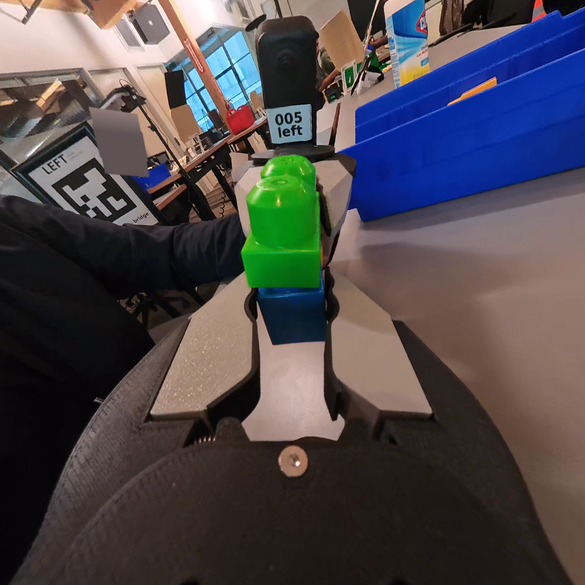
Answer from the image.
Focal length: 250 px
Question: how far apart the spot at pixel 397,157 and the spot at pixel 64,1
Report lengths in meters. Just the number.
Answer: 5.87

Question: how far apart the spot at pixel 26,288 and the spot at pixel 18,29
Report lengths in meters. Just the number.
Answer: 5.06

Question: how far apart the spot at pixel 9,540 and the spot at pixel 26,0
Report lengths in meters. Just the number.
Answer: 5.51

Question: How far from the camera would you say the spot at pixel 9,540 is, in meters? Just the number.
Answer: 0.23

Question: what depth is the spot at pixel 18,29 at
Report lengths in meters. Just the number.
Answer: 2.94

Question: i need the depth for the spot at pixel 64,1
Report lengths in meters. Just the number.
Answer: 3.35

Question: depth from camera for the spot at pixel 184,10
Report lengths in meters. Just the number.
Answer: 4.14

